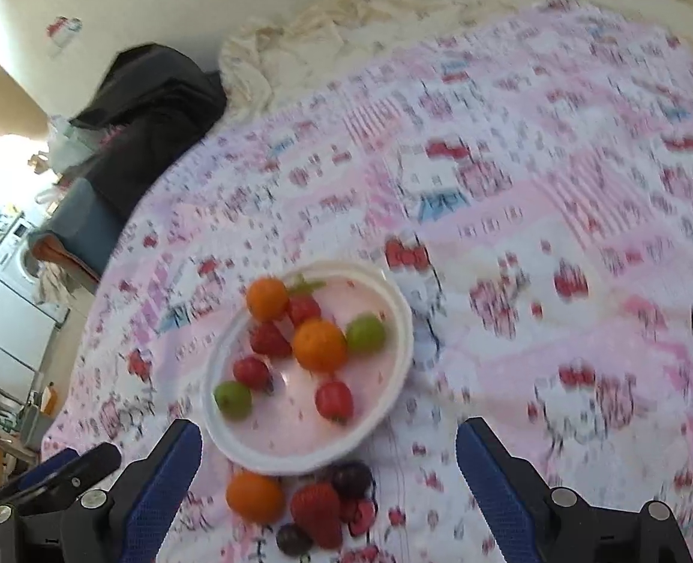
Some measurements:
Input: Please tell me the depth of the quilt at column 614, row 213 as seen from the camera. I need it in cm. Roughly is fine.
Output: 24 centimeters
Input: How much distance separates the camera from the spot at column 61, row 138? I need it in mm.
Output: 877 millimeters
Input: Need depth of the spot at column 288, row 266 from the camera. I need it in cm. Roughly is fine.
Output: 39 centimeters
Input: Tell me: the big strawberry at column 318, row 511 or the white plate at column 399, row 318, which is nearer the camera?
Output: the big strawberry
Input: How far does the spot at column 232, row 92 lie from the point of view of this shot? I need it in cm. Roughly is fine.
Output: 113 centimeters
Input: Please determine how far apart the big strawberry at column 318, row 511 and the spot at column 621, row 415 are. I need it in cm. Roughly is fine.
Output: 19 centimeters
